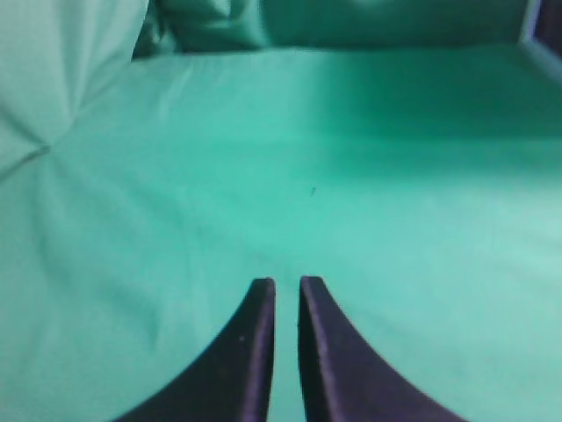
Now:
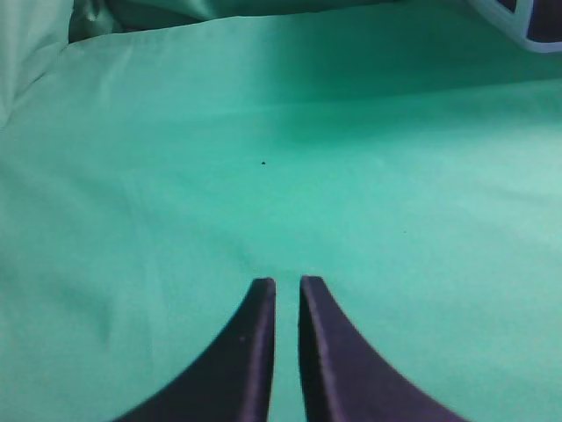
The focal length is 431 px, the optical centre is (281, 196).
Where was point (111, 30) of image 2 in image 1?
[173, 52]
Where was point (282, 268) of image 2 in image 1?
hidden
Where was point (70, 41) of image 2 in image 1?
[134, 60]
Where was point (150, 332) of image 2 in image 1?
[195, 342]
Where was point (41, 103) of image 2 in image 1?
[104, 114]
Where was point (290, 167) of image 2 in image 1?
[337, 196]
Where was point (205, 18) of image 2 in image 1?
[261, 47]
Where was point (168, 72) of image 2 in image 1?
[223, 95]
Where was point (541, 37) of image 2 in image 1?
out of view
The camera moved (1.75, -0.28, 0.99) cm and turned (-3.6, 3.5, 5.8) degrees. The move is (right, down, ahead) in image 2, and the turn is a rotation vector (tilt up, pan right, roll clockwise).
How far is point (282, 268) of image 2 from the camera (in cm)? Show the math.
Match in image 1: hidden, so can't triangulate
Depth by eye ≈ 29.0 cm
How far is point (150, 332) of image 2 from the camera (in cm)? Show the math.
Match in image 1: (195, 342)
Lens distortion: small
Without the rotation = (195, 342) rotated by (3.6, -3.5, -5.8) degrees = (183, 323)
Disparity in x = 183 − 150 = 33 px
Pixels from centre = 183 − 281 = -98 px
Depth = (focal length × move right − pixels from centre × move ahead) ÷ disparity = (431 × 1.75 − (-98) × 0.99) ÷ 33 = (754.25 − (-97.02)) ÷ 33 = 851.27 ÷ 33 = 25.8 cm
